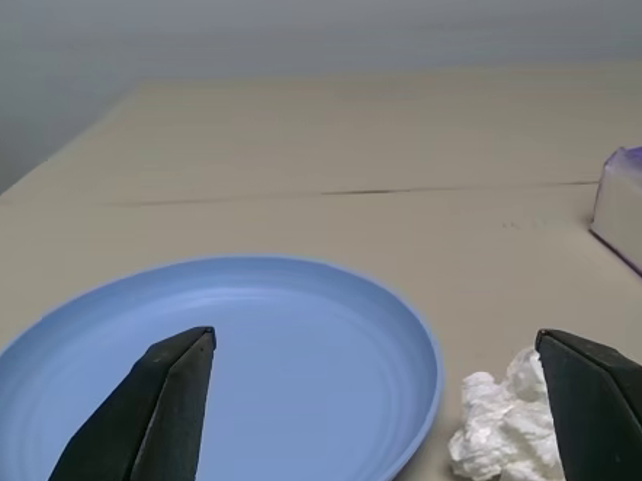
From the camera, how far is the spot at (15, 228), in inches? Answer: 17.7 in.
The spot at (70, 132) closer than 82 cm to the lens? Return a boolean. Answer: False
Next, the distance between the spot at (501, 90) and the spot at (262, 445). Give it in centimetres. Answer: 73.9 cm.
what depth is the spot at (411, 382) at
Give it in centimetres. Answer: 23.9 cm.
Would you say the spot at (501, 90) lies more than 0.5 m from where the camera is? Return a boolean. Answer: True
